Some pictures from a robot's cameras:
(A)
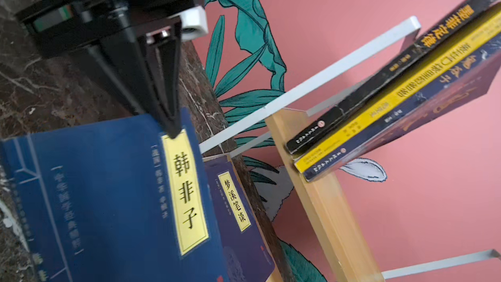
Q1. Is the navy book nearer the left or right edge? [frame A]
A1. Left.

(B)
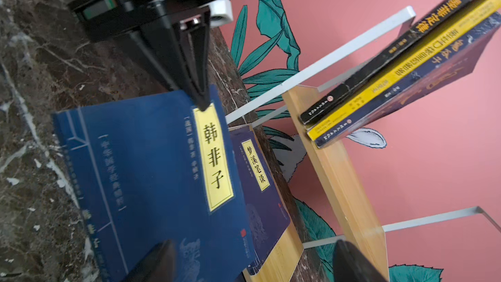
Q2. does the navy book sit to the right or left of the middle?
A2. Left.

